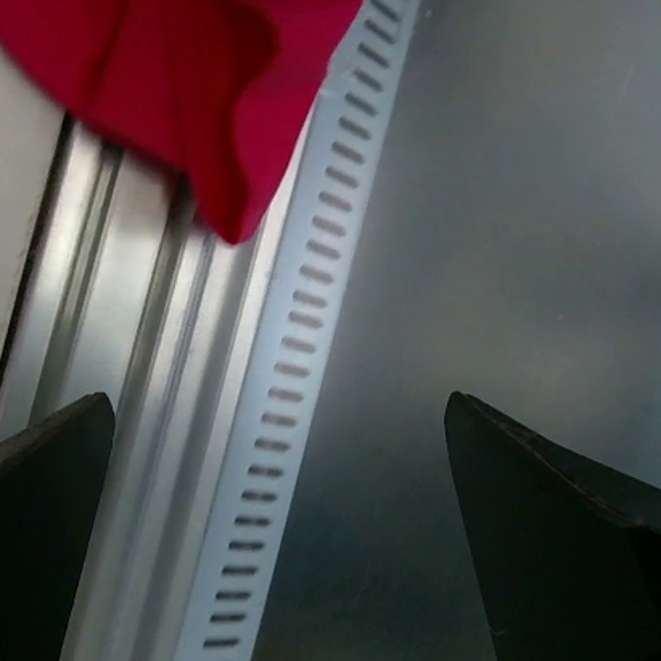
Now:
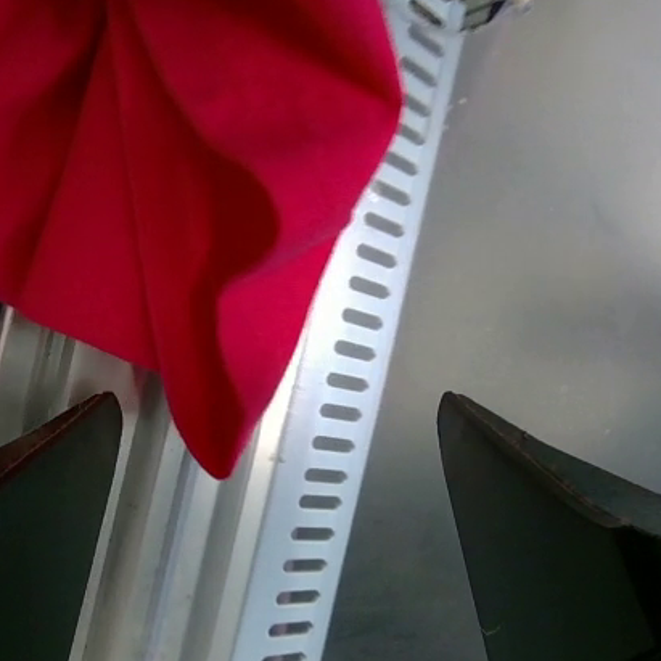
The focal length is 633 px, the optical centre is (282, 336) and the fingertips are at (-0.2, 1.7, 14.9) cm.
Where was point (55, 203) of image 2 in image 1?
[116, 43]
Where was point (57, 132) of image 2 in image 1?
out of view
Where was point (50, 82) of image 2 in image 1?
out of view
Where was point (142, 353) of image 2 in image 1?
[175, 150]
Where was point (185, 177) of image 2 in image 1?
[209, 29]
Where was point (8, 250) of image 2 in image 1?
[81, 77]
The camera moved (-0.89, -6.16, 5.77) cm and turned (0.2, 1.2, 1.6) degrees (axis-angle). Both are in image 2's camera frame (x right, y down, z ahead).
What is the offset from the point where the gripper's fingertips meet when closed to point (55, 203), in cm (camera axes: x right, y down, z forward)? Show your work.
Match in image 1: (116, 43)
Lens distortion: small
Corrected for the turn = (116, 43) rotated by (-0.2, -1.2, -1.6) degrees = (94, 49)
Disparity in y = 49 − 203 = -154 px
Pixels from centre = 49 − 336 = -287 px
Depth = (focal length × move down − pixels from centre × move ahead) / disparity = (633 × (-6.16) − (-287) × 5.77) / (-154) = (-3899.28 − (-1655.99)) / (-154) = -2243.29 / (-154) = 14.6 cm
Right of the camera = (x − centre x) × depth / focal length = (55 − 282) × 14.6 / 633 = -5.2 cm
Down from the camera = (y − centre y) × depth / focal length = (203 − 336) × 14.6 / 633 = -3.1 cm
From the fingertips = (right, down, depth) − fingertips = (-5.2, -3.1, 14.6) − (-0.2, 1.7, 14.9) = (-5.0, -4.8, -0.3) cm
Between the fingers? no
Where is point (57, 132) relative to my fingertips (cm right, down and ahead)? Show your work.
Match in image 1: out of view, so can't triangulate
Depth by eye ≈ 14.5 cm
Right of the camera = (x − centre x) × depth / focal length = (57 − 282) × 14.5 / 633 = -5.2 cm
Down from the camera = (y − centre y) × depth / focal length = (132 − 336) × 14.5 / 633 = -4.7 cm
From the fingertips = (right, down, depth) − fingertips = (-5.2, -4.7, 14.5) − (-0.2, 1.7, 14.9) = (-5.0, -6.4, -0.4) cm
Between the fingers? no
